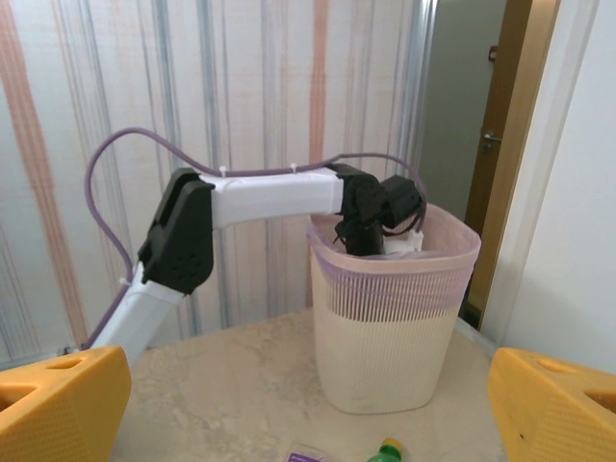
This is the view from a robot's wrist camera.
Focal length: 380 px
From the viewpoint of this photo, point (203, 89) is 70 centimetres away.
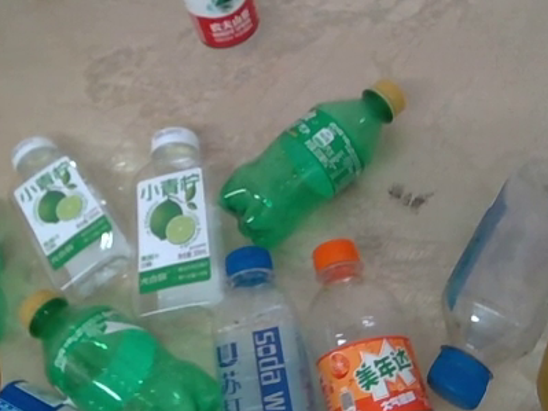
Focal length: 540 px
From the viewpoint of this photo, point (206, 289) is 37 centimetres away.
